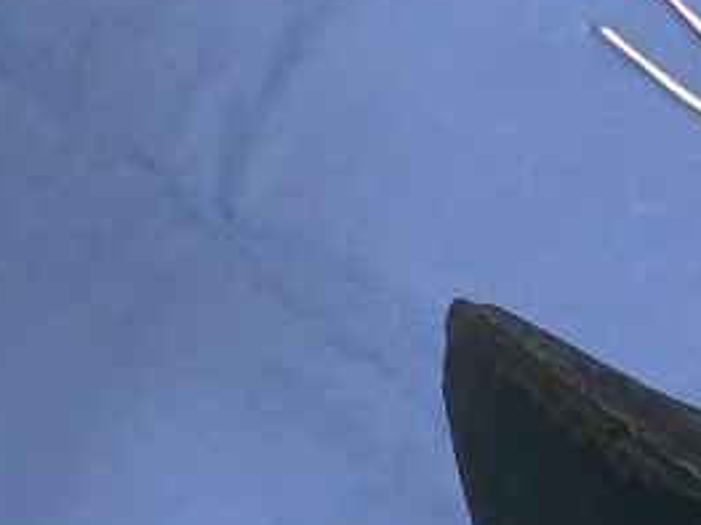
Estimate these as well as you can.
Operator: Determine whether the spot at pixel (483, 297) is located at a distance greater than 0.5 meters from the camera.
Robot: no
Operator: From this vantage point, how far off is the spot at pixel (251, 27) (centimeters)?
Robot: approx. 25.6 centimeters
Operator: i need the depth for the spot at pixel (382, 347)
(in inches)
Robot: approx. 10.9 inches
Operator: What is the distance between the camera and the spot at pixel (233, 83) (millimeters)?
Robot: approx. 257 millimeters
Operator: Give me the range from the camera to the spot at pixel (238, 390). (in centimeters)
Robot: approx. 27.1 centimeters
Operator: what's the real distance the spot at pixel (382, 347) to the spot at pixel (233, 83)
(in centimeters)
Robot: approx. 7.1 centimeters
